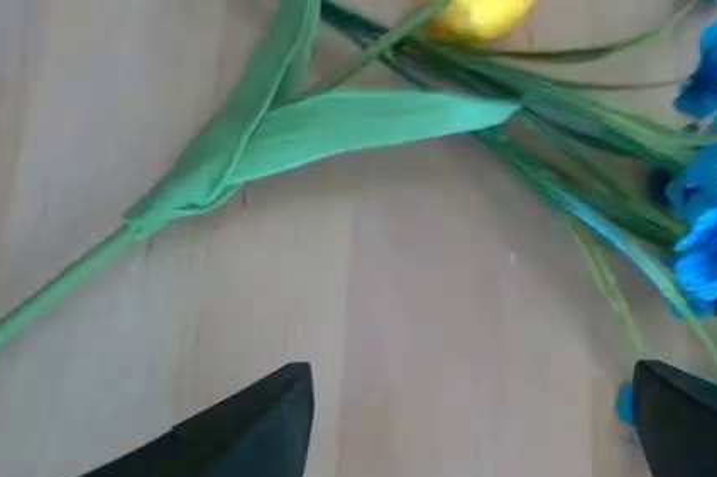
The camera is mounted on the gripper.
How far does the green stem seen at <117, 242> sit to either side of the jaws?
About 3.6 inches to the left.

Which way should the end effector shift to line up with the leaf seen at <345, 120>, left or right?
Left, judging by the image.

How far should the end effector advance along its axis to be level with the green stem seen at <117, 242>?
Roughly 2.0 inches ahead of the tips.

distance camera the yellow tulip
I'd estimate 7.0 inches.

